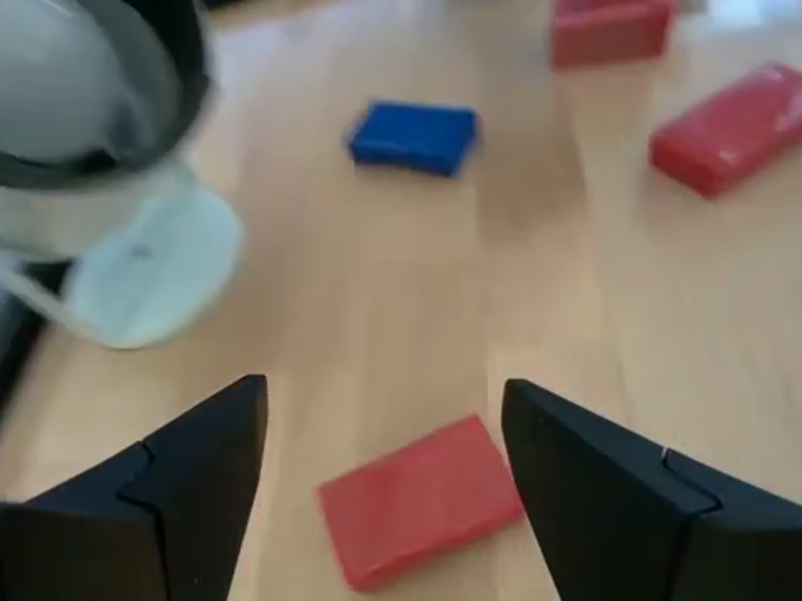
[request] If the picture were flipped upside down, would the blue block at (416, 136) be below the red block at (421, 499)?
[reply] Yes
[request] Sorting objects by depth in ascending order, with depth measured from the camera, which comes first, the red block at (421, 499) or the blue block at (416, 136)?
[reply] The red block
[request] Subtracting the camera distance of the red block at (421, 499) from that of the blue block at (416, 136), is the result negative or positive?
[reply] Positive
